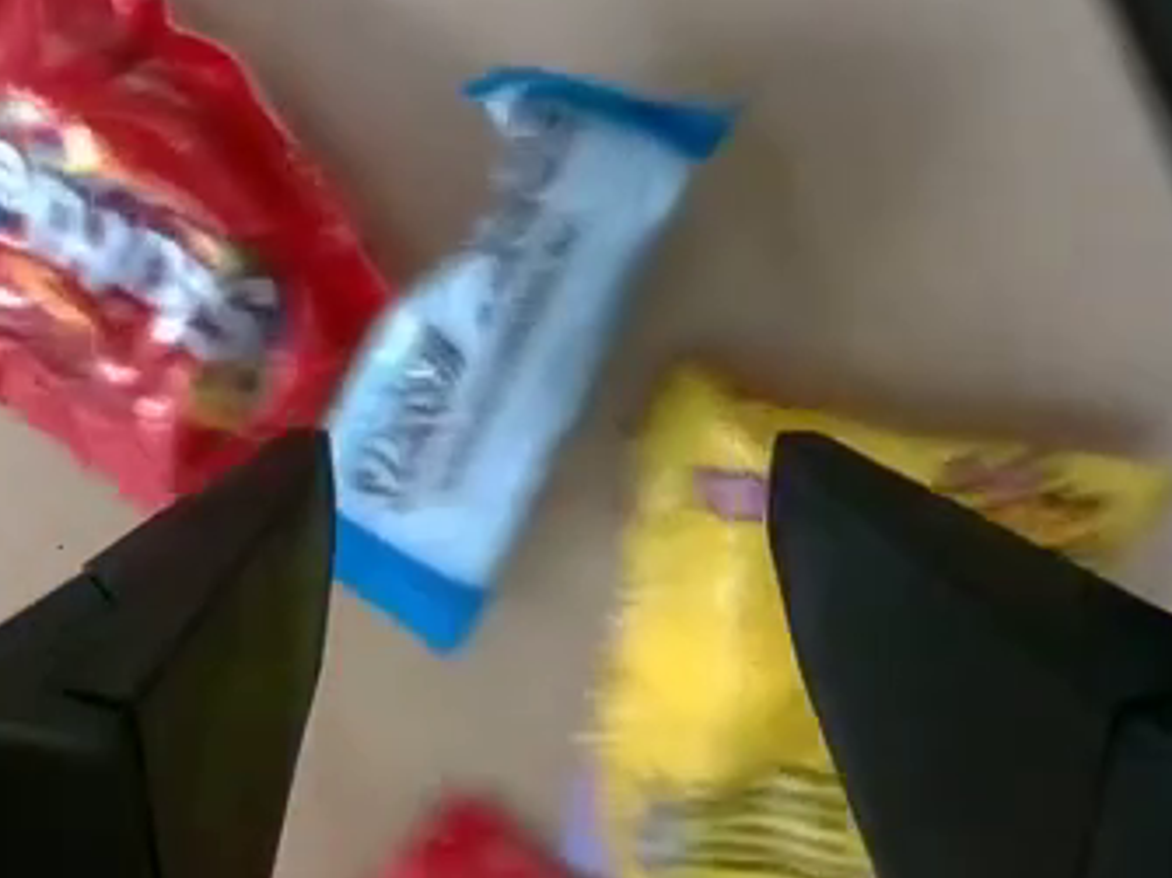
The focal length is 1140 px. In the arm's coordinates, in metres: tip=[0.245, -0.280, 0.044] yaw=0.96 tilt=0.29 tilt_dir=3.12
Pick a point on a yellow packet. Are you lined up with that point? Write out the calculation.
Yellow packet: pixel (704, 645)
Spot straight below the gripper: (587, 419)
Error right in the image: about 0.016 m
Error up in the image: about -0.033 m
Image right, in the arm's axes = (cos(yaw), sin(yaw)) = (cos(0.96), sin(0.96)) = (0.574, 0.819)
Image up, in the arm's axes = (-sin(yaw), cos(yaw)) = (-0.819, 0.574)
Move = error right * image right + error up * image up = 0.016 * (0.574, 0.819) + (-0.033) * (-0.819, 0.574) = (0.036, -0.006) m
New position = tip + move = (0.245, -0.280) + (0.036, -0.006) = (0.281, -0.286) m
Distance to move = sqrt(0.036^2 + (-0.006)^2) = 0.036 m
Lined up (within 0.02 m)? 0.036 >= 0.02, so no
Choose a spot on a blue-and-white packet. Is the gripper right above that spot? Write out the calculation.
Blue-and-white packet: pixel (509, 337)
Spot straight below the gripper: (587, 419)
Error right in the image: about -0.010 m
Error up in the image: about 0.010 m
Image right, in the arm's axes = (cos(yaw), sin(yaw)) = (cos(0.96), sin(0.96)) = (0.574, 0.819)
Image up, in the arm's axes = (-sin(yaw), cos(yaw)) = (-0.819, 0.574)
Move = error right * image right + error up * image up = -0.010 * (0.574, 0.819) + 0.010 * (-0.819, 0.574) = (-0.014, -0.002) m
New position = tip + move = (0.245, -0.280) + (-0.014, -0.002) = (0.231, -0.282) m
Distance to move = sqrt((-0.014)^2 + (-0.002)^2) = 0.014 m
Lined up (within 0.02 m)? 0.014 < 0.02, so yes
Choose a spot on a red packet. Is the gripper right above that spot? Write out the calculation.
Red packet: pixel (89, 285)
Spot straight below the gripper: (587, 419)
Error right in the image: about -0.071 m
Error up in the image: about 0.015 m
Image right, in the arm's axes = (cos(yaw), sin(yaw)) = (cos(0.96), sin(0.96)) = (0.574, 0.819)
Image up, in the arm's axes = (-sin(yaw), cos(yaw)) = (-0.819, 0.574)
Move = error right * image right + error up * image up = -0.071 * (0.574, 0.819) + 0.015 * (-0.819, 0.574) = (-0.053, -0.050) m
New position = tip + move = (0.245, -0.280) + (-0.053, -0.050) = (0.192, -0.330) m
Distance to move = sqrt((-0.053)^2 + (-0.050)^2) = 0.073 m
Lined up (within 0.02 m)? 0.073 >= 0.02, so no
